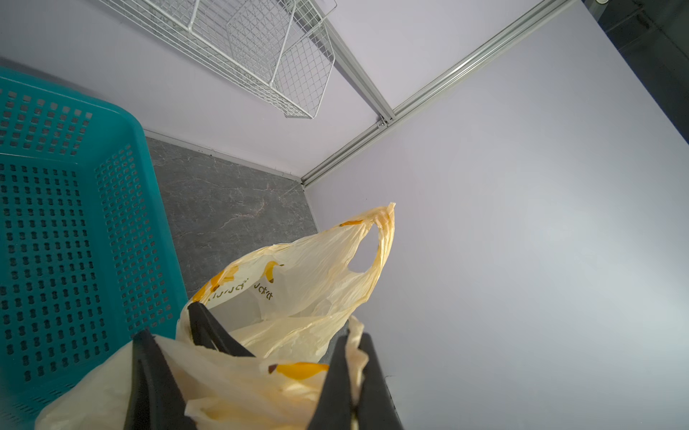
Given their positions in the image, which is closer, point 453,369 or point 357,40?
point 357,40

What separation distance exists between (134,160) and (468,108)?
814 mm

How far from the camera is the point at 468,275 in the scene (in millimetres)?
715

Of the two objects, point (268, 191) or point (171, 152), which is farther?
point (268, 191)

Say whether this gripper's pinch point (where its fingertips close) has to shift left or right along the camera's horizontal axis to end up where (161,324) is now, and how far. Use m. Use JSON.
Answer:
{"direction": "left", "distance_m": 0.242}

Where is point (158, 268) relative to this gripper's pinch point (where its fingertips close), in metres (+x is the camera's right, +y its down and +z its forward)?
(-0.255, 0.020, 0.232)

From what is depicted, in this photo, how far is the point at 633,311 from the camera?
22.17 inches

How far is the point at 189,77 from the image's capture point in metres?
0.46

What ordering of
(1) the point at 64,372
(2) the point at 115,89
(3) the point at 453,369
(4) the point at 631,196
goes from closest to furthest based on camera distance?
(1) the point at 64,372 < (2) the point at 115,89 < (4) the point at 631,196 < (3) the point at 453,369

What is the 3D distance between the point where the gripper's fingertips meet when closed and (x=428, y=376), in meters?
0.81

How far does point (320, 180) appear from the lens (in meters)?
0.95

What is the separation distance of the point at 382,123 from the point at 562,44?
0.51 meters

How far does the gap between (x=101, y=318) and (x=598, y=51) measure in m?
1.13

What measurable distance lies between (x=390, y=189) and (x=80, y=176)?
722 mm

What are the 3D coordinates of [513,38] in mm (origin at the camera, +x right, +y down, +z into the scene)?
(464, -457, 681)

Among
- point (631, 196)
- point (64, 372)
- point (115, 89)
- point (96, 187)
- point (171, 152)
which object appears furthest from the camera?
point (631, 196)

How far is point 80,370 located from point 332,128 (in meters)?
0.70

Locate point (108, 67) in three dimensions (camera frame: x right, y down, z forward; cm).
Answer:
(-38.8, -21.8, 39.1)

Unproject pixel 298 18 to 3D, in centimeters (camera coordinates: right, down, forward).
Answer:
(-8.8, -31.7, 42.4)

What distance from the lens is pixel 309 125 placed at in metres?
0.72

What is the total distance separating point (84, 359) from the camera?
29.3 cm

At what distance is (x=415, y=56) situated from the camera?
64.2 centimetres

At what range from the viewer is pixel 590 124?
615 mm

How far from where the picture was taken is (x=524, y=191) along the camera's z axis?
26.27 inches

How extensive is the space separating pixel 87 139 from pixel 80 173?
0.05 meters

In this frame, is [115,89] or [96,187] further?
[115,89]

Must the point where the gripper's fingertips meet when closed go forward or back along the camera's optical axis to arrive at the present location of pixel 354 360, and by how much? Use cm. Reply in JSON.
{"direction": "back", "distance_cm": 1.7}
